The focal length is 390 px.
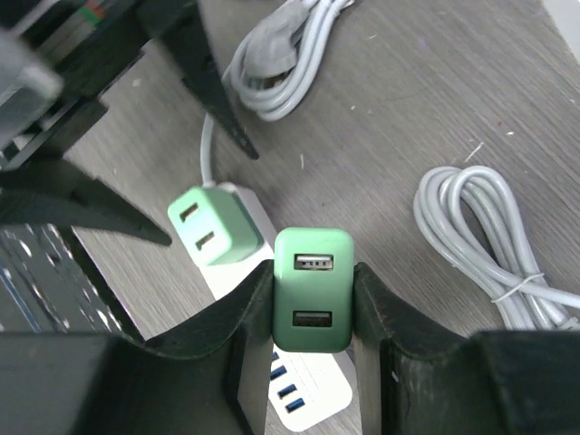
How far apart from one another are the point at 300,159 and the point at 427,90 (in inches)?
3.82

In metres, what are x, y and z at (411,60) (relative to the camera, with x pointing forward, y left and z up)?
(0.259, -0.082, 0.106)

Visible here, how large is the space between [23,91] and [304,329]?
10.3cm

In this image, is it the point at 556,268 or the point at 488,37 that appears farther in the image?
the point at 488,37

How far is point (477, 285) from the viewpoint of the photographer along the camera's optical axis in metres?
0.24

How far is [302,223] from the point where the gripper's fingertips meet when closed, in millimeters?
124

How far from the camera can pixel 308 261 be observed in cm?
12.5

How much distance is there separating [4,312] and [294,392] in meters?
0.25

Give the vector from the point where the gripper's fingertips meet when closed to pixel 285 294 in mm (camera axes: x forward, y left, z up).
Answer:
(-25, 10, -5)

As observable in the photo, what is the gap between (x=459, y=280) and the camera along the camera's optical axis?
0.790 ft

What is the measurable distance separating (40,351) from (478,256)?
21.6cm

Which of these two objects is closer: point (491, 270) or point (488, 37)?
point (491, 270)

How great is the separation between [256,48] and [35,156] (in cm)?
13.7

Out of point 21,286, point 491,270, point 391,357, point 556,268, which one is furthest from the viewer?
point 21,286

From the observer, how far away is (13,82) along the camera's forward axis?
10.5 cm

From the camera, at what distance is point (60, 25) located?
0.480ft

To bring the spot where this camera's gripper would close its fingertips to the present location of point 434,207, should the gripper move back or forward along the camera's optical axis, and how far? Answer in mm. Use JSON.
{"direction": "forward", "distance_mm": 74}

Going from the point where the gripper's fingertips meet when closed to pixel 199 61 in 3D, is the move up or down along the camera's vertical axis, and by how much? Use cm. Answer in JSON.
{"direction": "up", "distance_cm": 9.1}

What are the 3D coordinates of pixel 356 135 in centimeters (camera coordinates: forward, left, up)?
(26.6, -4.6, 5.6)

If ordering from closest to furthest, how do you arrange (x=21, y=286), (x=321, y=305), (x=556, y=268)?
(x=321, y=305) < (x=556, y=268) < (x=21, y=286)

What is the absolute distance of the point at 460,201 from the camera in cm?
24.2

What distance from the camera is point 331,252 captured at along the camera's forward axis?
124 mm

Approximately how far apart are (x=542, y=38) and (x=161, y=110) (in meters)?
0.27

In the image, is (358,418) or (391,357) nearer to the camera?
(391,357)

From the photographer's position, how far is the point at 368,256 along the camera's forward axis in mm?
258

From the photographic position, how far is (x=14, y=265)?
13.16 inches

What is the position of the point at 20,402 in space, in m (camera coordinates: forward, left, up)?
(0.032, 0.021, -0.015)
